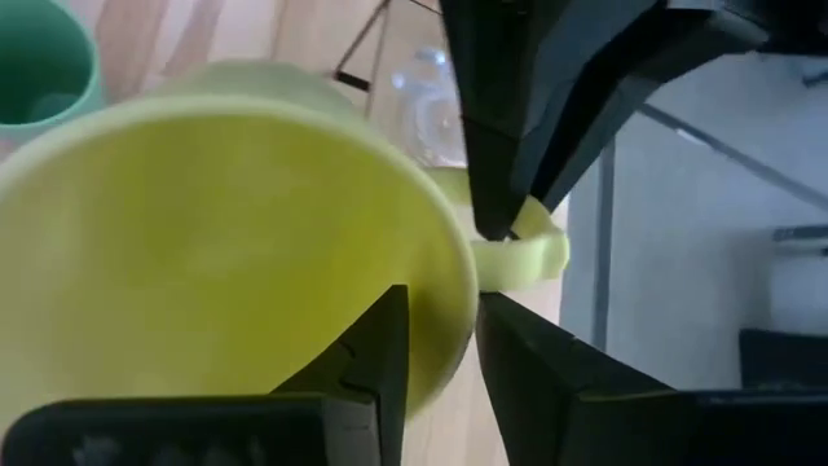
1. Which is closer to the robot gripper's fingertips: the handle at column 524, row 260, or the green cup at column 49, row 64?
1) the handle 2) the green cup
1) the handle
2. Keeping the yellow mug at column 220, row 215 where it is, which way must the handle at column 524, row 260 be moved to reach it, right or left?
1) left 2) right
1) left
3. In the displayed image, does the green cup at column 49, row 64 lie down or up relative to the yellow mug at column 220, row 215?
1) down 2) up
2) up
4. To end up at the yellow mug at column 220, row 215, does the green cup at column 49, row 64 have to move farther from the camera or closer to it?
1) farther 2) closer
2) closer
